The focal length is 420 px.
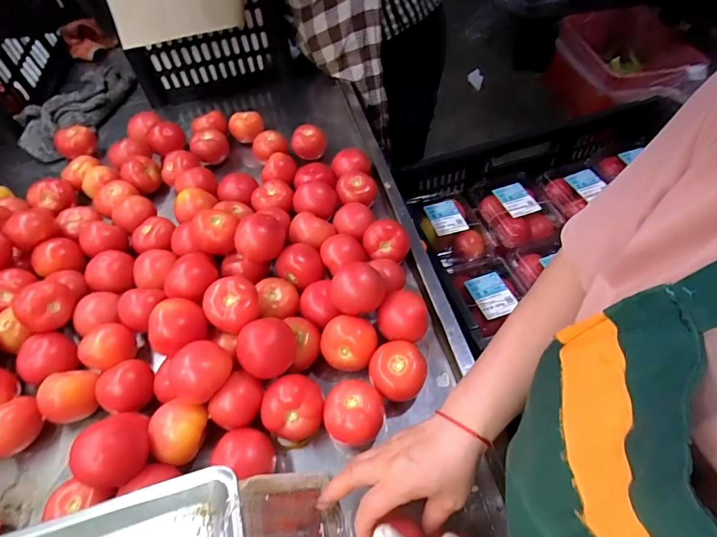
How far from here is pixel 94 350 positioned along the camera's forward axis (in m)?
0.521

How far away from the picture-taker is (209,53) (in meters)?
0.887

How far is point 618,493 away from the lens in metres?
0.181

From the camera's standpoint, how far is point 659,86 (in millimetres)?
1584

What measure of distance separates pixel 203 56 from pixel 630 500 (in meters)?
1.000

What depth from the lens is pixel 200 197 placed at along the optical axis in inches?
26.39

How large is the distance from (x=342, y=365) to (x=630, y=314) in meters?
0.349

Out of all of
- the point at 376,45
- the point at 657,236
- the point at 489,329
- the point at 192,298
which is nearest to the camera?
the point at 657,236

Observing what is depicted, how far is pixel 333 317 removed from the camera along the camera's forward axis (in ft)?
1.751

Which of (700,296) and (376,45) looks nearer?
(700,296)

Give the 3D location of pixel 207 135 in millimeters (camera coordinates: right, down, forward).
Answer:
(-277, -243, 769)

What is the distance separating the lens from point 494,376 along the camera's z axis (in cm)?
37.4

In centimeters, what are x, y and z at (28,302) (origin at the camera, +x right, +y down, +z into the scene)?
(-41.4, 4.3, 52.7)

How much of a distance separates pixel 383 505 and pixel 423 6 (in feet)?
2.960

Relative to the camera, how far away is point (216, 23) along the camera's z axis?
0.782 metres

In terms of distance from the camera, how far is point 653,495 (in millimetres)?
158

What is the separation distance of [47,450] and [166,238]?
31.1cm

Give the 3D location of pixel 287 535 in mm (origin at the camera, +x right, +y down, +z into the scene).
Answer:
(-65, 244, 383)

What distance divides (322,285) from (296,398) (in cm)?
15.7

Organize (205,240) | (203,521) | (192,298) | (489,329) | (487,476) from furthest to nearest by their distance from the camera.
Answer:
(489,329) → (205,240) → (192,298) → (487,476) → (203,521)

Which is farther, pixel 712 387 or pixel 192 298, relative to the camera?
pixel 192 298

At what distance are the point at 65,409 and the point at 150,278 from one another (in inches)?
7.61

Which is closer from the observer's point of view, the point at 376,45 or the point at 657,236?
the point at 657,236
